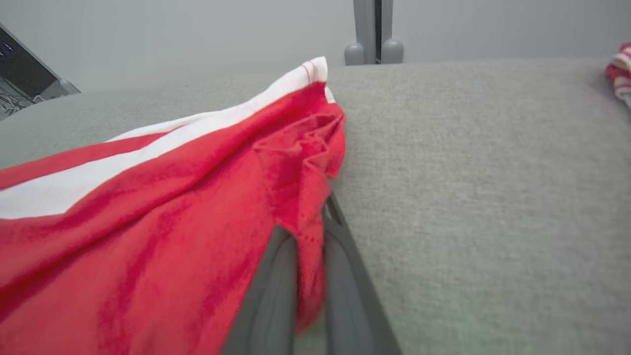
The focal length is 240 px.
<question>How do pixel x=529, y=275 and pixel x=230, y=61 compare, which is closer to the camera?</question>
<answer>pixel x=529, y=275</answer>
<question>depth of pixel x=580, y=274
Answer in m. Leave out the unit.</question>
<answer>0.087</answer>
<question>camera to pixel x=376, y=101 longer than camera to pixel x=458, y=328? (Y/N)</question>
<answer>Y</answer>
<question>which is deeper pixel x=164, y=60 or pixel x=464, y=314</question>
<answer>pixel x=164, y=60</answer>
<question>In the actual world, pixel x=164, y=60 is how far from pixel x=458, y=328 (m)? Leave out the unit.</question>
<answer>0.762</answer>
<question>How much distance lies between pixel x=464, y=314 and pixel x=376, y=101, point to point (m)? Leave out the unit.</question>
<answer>0.139</answer>
